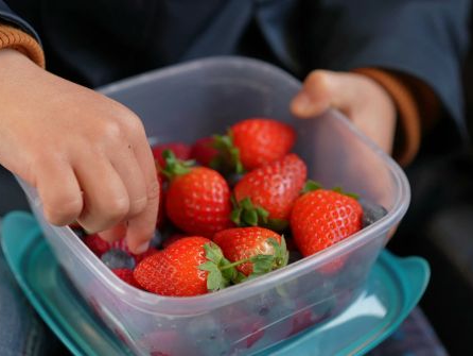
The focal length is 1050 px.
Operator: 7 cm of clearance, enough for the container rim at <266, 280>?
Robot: No.
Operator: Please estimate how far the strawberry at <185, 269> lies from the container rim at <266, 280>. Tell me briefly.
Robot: ~3.6 cm
